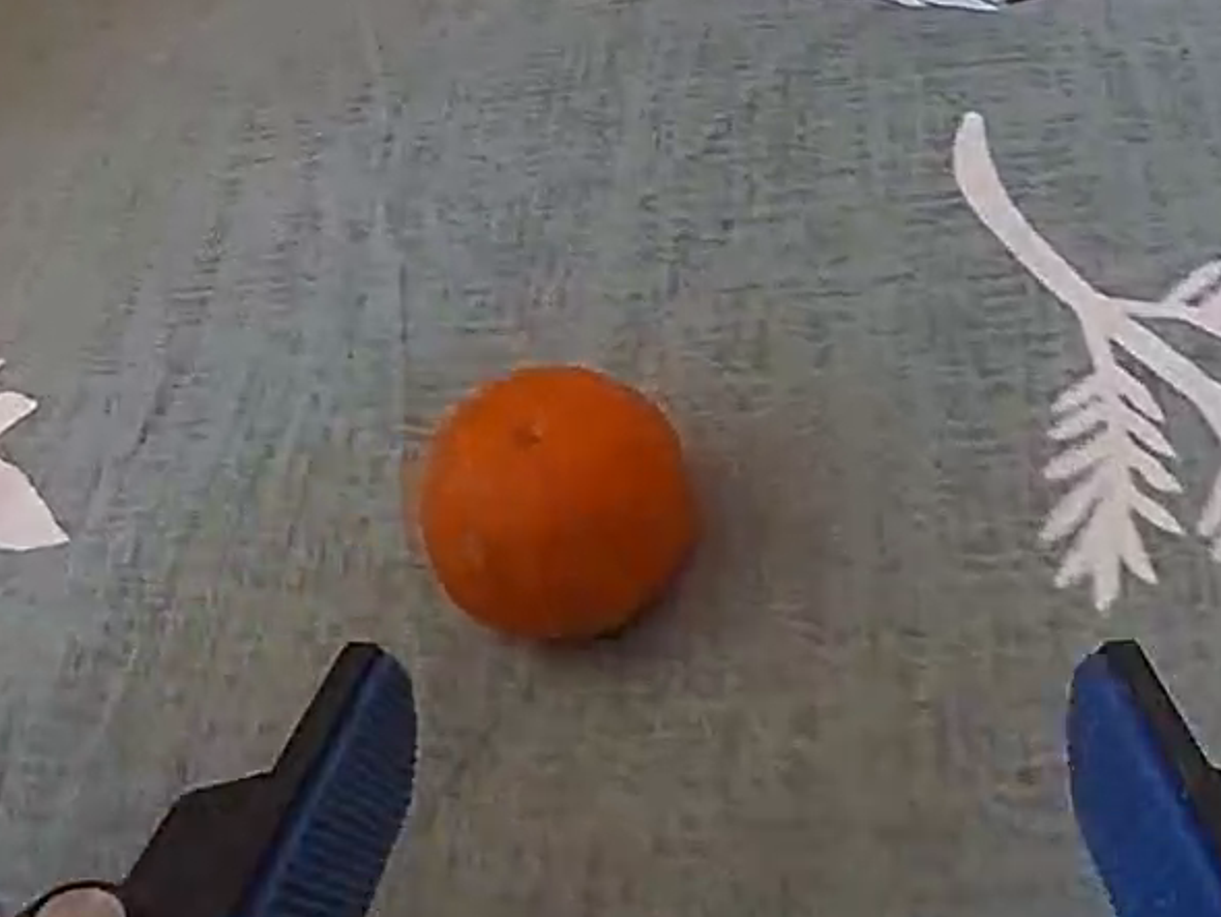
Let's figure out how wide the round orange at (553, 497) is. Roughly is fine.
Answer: 4 cm, roughly.
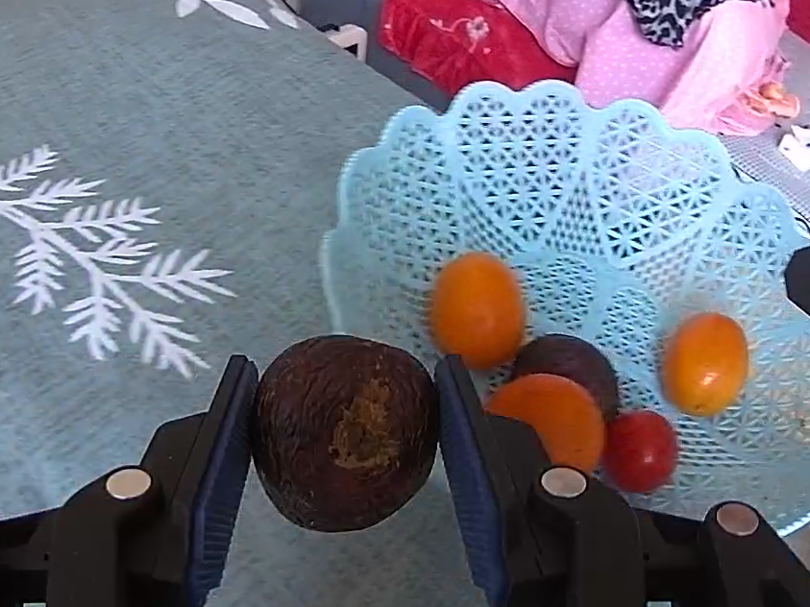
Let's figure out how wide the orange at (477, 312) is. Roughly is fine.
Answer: 3 cm, roughly.
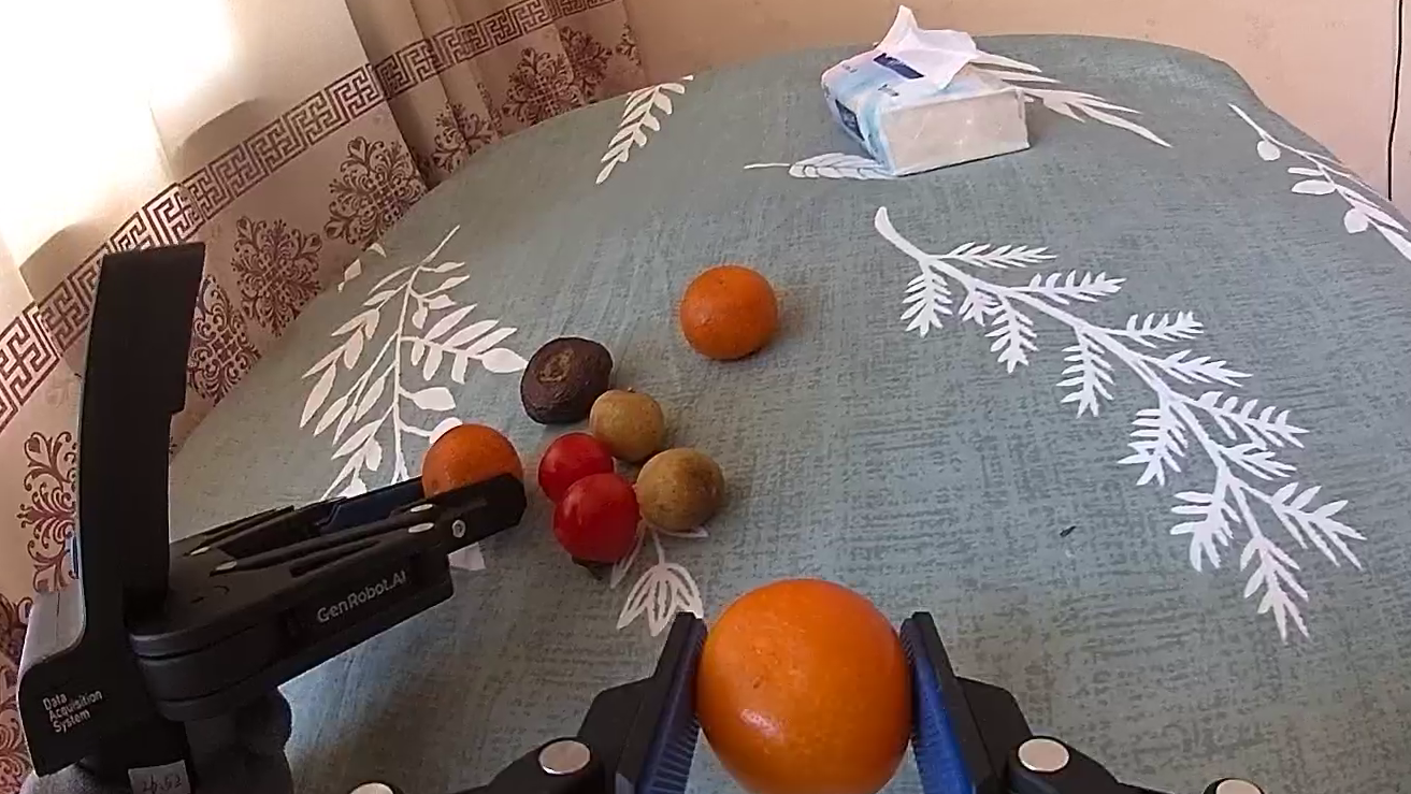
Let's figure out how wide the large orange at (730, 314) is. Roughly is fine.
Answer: 4 cm, roughly.
